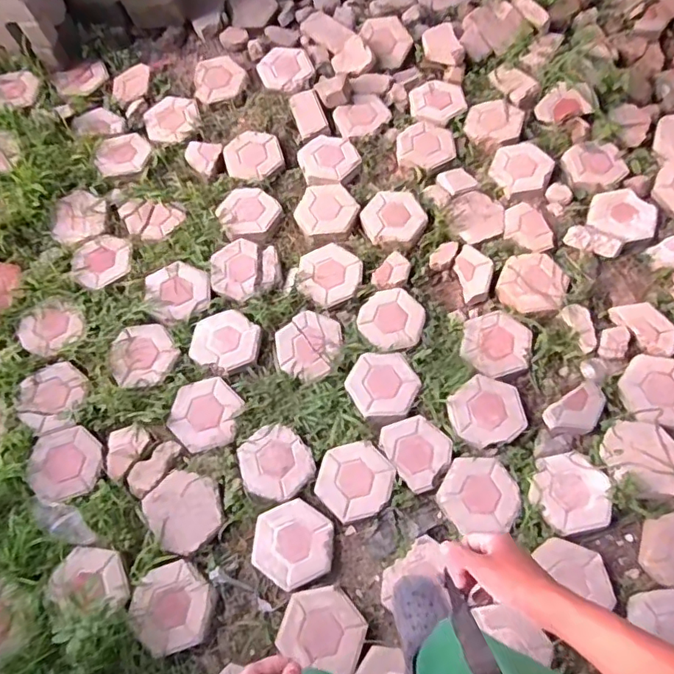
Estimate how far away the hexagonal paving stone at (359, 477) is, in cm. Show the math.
Edges: (325, 453), (381, 509)
Physical size ≈ 21.5 cm
Apparent size = √((381 - 325)² + (509 - 453)²) = 79 px
Focal length ≈ 540 px
Distance from the camera = focal length × physical size / apparent size = 540 × 21.5 / 79 = 147.0 cm
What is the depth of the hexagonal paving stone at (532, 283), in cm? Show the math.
Edges: (496, 285), (569, 285)
Physical size ≈ 22.5 cm
Apparent size = 569 - 496 = 73 px
Distance from the camera = focal length × physical size / apparent size = 540 × 22.5 / 73 = 166.4 cm
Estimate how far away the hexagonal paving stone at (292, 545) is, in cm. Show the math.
Edges: (293, 499), (293, 590)
Physical size ≈ 23.5 cm
Apparent size = 590 - 499 = 91 px
Distance from the camera = focal length × physical size / apparent size = 540 × 23.5 / 91 = 139.5 cm
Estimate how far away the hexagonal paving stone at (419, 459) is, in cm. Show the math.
Edges: (391, 423), (433, 488)
Physical size ≈ 21.3 cm
Apparent size = √((433 - 391)² + (488 - 423)²) = 77 px
Distance from the camera = focal length × physical size / apparent size = 540 × 21.3 / 77 = 149.4 cm
